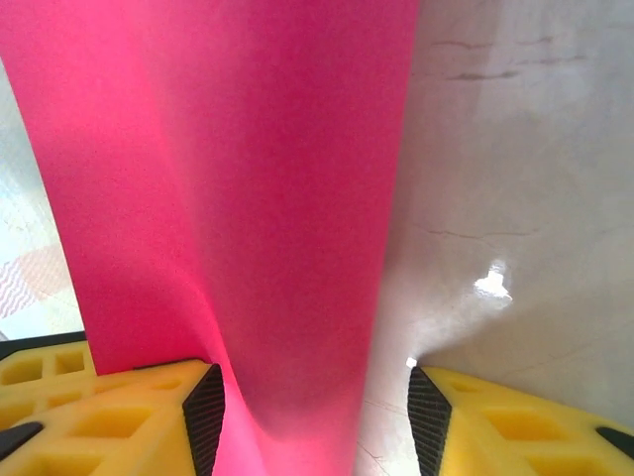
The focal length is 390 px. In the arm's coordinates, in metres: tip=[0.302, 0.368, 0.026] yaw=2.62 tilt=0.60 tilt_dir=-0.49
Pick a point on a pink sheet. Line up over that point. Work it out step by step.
Pink sheet: at (214, 139)
Going straight down, the gripper lands at: (318, 386)
Error right in the image ≈ -0.015 m
Error up in the image ≈ 0.058 m
Image right, in the arm's axes = (cos(yaw), sin(yaw)) = (cos(2.62), sin(2.62)) = (-0.867, 0.498)
Image up, in the arm's axes = (-sin(yaw), cos(yaw)) = (-0.498, -0.867)
Move = error right * image right + error up * image up = -0.015 * (-0.867, 0.498) + 0.058 * (-0.498, -0.867) = (-0.016, -0.058) m
Target = tip + move = (0.302, 0.368) + (-0.016, -0.058) = (0.286, 0.310) m
Distance to move = sqrt((-0.016)^2 + (-0.058)^2) = 0.060 m
Lined up to begin with (within 0.02 m)? 0.060 >= 0.02, so no
